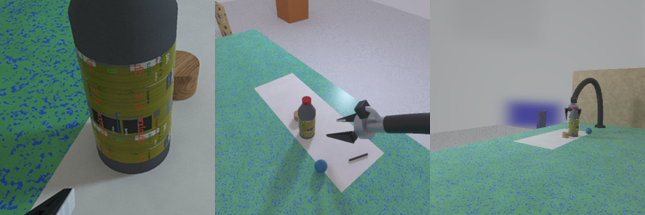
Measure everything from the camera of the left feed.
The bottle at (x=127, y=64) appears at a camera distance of 170 mm.
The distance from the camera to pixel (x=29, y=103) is 316 mm.
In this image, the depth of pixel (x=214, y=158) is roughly 247 mm.
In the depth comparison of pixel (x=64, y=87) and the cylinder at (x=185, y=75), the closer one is the cylinder at (x=185, y=75).
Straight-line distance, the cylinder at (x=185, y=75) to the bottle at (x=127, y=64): 122 mm.
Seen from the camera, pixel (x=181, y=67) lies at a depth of 284 mm.
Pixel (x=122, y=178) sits 245 mm from the camera.
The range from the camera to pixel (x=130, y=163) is 236 mm.
